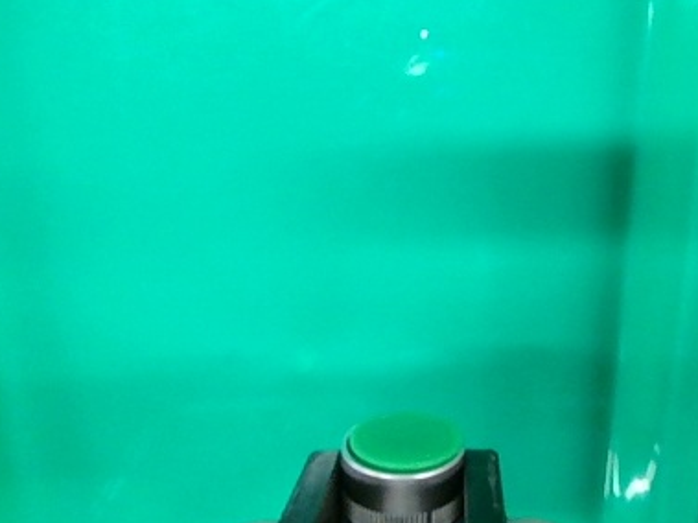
**Question:** How far into the scene is pixel x=135, y=76, counting from the camera (metres)? Tell me briefly.
**Answer:** Somewhere near 0.223 metres.

**Question:** For my depth test, please say which of pixel x=463, y=302 and the point at pixel x=402, y=496 is the farther object. Answer in a sentence.
**Answer:** Pixel x=463, y=302 is the more distant one.

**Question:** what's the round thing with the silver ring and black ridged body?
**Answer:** Looks like a push button

**Question:** Determine the distance from pixel x=614, y=214 to pixel x=135, y=76. In metres, please. Tell me briefly.
**Answer:** Around 0.152 metres, point to point.

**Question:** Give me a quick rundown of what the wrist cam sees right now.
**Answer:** The view is mostly a glossy teal-green surface with soft shadows and a few bright reflections. At the bottom, a round part with a green cap and a silver rim sits between dark gripper fingers. A vertical edge or fold runs down the right side of the green surface.

**Question:** So how far is pixel x=531, y=139 from the point at pixel x=402, y=496 (metres)? Tell me briefly.
**Answer:** approx 0.117 metres

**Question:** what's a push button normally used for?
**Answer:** Pressing to trigger or switch something

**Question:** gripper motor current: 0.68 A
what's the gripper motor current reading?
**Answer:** 0.68 A

